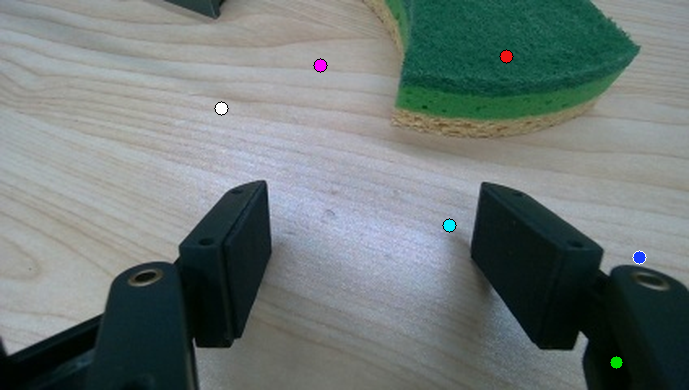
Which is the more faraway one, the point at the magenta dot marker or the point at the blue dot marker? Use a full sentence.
Between the point at the blue dot marker and the point at the magenta dot marker, the one that lies farther from the camera is the point at the magenta dot marker.
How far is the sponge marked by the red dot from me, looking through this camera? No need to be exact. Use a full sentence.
The z-distance from the camera to the sponge marked by the red dot is 11 centimetres.
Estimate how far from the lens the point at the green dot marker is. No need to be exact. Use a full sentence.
Looking through the camera, the point at the green dot marker is about 6 centimetres away.
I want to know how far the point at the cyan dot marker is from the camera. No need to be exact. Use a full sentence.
Judging by eye, the point at the cyan dot marker is 11 centimetres from the camera.
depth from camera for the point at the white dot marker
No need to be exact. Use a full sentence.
From where the picture was taken, the point at the white dot marker is about 13 centimetres away.
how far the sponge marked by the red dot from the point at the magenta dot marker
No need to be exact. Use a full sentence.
Going straight from the sponge marked by the red dot to the point at the magenta dot marker covers 7 centimetres.
